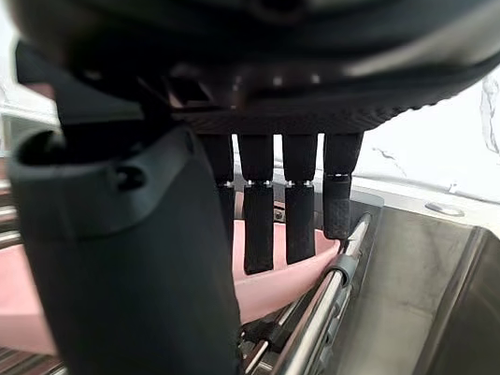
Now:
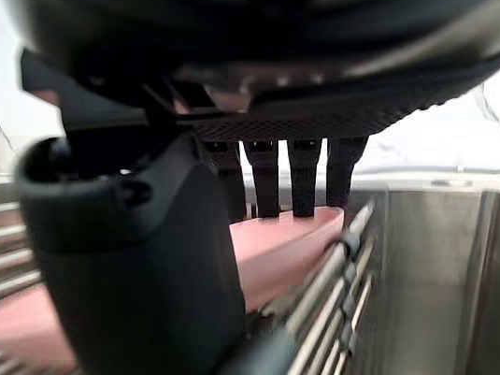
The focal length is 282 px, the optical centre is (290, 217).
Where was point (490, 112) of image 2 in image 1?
[492, 142]
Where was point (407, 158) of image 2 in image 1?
[402, 169]
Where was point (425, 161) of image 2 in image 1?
[419, 176]
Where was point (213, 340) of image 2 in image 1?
on the gripper
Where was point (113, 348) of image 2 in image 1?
on the gripper
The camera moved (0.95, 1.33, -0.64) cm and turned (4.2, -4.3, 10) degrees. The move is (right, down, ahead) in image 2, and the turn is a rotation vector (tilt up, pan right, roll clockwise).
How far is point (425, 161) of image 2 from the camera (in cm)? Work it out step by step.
Same point in image 1: (419, 176)
Lens distortion: small
With the camera's turn undone = (419, 176) rotated by (-4.2, 4.3, -10) degrees = (436, 172)
Parallax in x = 436 - 425 = 11 px
Pixels from centre = 436 - 290 = 146 px
Depth = (focal length * move right - pixels from centre * move ahead) / parallax = (282 * 0.95 - 146 * (-0.64)) / 11 = (267.9 - (-93.44)) / 11 = 361.34 / 11 = 32.8 cm
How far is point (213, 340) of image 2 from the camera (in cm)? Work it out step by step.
Same point in image 1: it moves with the camera, so can't triangulate
Estimated depth: about 5.3 cm
